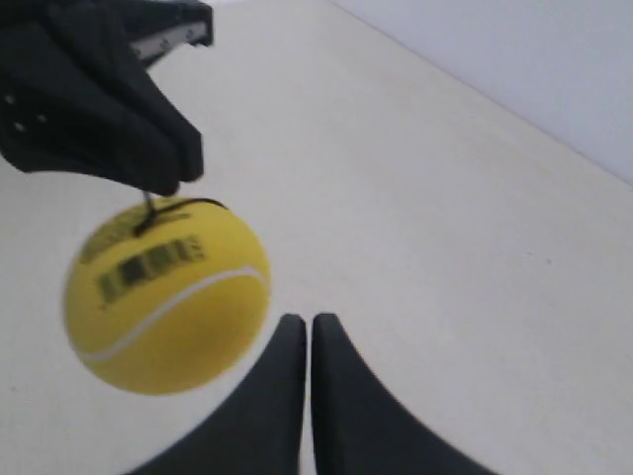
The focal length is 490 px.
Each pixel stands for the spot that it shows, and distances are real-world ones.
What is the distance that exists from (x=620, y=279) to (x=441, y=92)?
0.321 meters

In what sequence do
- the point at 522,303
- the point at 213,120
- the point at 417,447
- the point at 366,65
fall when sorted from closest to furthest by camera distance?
1. the point at 417,447
2. the point at 522,303
3. the point at 213,120
4. the point at 366,65

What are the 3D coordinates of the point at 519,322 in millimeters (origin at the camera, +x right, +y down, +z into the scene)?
(145, 73, 349)

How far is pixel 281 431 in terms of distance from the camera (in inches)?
2.70

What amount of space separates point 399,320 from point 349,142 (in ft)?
0.778

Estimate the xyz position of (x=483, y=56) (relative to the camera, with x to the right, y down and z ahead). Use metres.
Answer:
(0.199, -0.192, 0.581)

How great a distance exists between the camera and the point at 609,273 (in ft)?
1.266

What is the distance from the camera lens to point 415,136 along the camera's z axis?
21.13 inches

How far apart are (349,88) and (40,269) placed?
16.06 inches

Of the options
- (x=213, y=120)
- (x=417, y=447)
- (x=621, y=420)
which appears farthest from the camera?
(x=213, y=120)

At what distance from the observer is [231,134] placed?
0.535 m

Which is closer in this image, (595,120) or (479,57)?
(595,120)

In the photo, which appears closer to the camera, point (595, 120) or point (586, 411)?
point (586, 411)

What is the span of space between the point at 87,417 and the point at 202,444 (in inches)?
10.70

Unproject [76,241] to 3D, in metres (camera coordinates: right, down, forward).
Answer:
(-0.197, 0.019, 0.405)

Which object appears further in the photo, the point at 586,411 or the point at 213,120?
the point at 213,120

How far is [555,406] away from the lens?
0.302m

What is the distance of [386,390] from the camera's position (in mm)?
82

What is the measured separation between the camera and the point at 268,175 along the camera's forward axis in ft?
1.568

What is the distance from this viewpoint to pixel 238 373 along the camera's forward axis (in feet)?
1.034

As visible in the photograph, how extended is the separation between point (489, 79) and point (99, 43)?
0.513 m

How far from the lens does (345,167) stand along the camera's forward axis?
1.608ft

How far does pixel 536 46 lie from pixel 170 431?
492 millimetres
